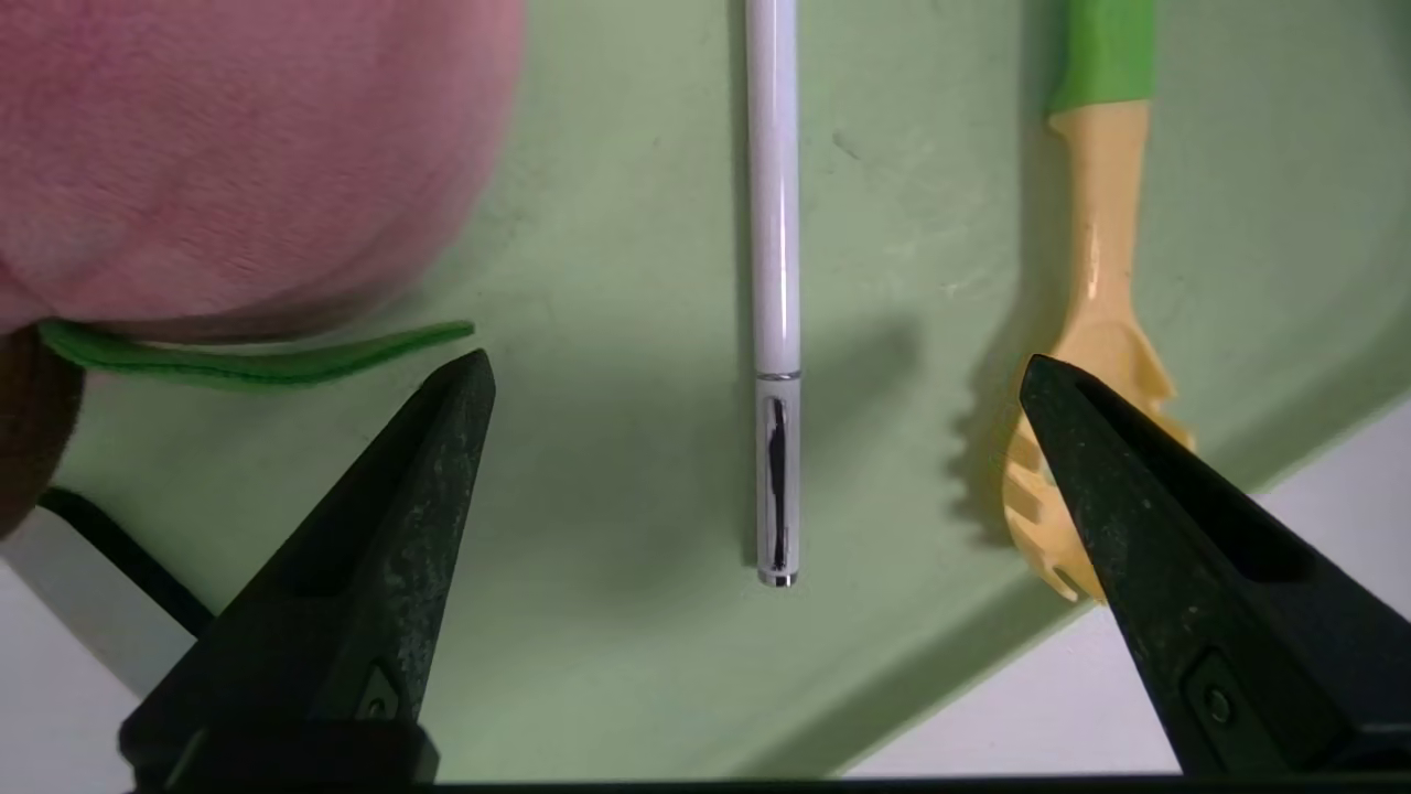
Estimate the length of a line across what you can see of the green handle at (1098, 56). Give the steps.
Physical span ~ 1.5 cm
Edges: (1067, 56), (1153, 56)
Span in pixels = 1153 - 1067 = 86 px
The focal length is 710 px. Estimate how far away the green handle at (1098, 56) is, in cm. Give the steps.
Depth = focal length * physical span / span in pixels = 710 * 1.5 / 86 = 12.4 cm
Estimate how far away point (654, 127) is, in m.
0.134
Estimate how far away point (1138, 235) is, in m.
0.148
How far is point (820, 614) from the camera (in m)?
0.166
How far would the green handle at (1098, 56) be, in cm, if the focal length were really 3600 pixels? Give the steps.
Depth = focal length * physical span / span in pixels = 3600 * 1.5 / 86 = 62.8 cm
